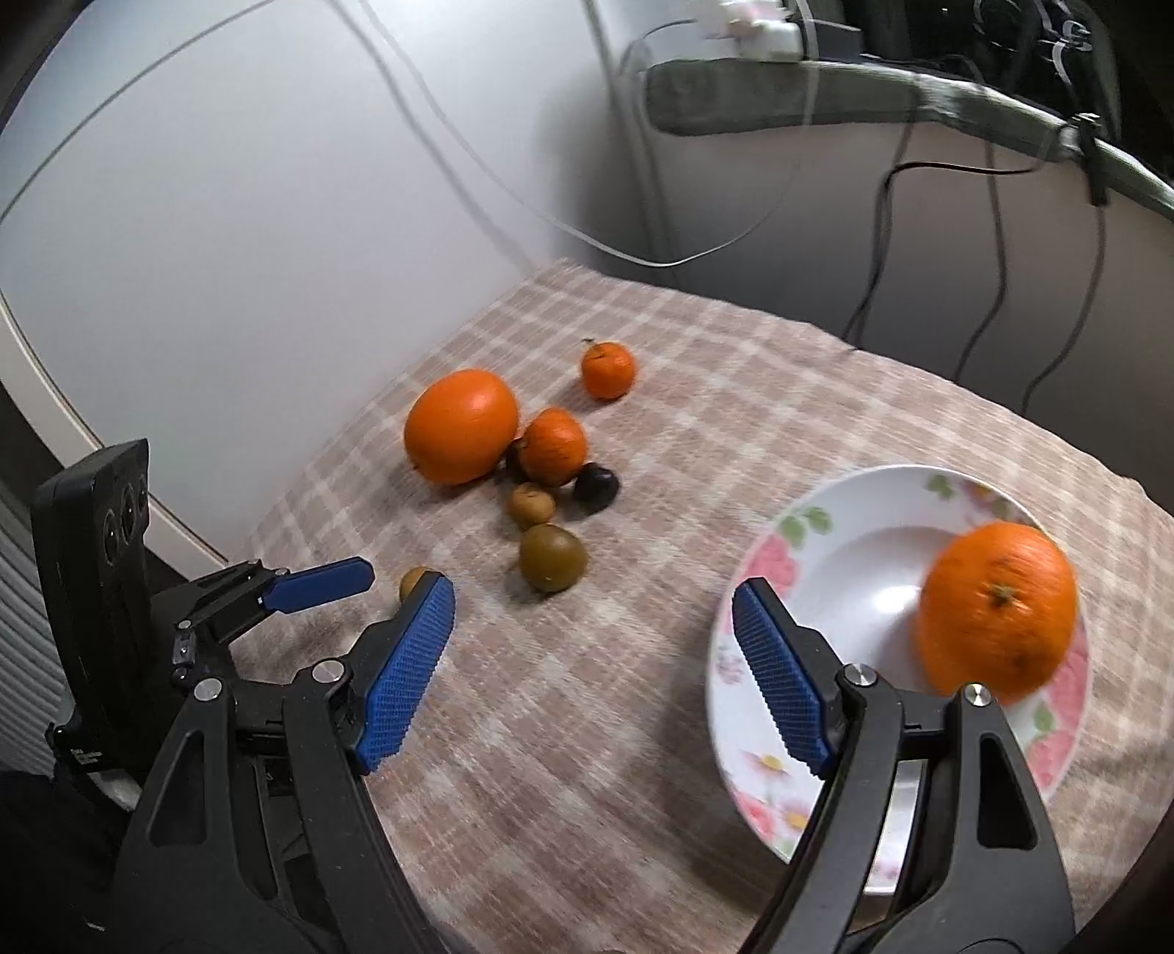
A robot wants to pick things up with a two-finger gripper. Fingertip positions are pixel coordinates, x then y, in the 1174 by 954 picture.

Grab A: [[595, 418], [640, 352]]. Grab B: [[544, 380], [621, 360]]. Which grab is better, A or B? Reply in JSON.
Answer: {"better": "A", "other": "slips"}

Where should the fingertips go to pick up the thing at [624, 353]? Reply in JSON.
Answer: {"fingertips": [[562, 390], [665, 372]]}

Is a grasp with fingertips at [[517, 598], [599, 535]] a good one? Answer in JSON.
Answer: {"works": true}

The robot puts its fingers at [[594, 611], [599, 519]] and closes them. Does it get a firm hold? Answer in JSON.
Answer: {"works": false, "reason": "slips"}

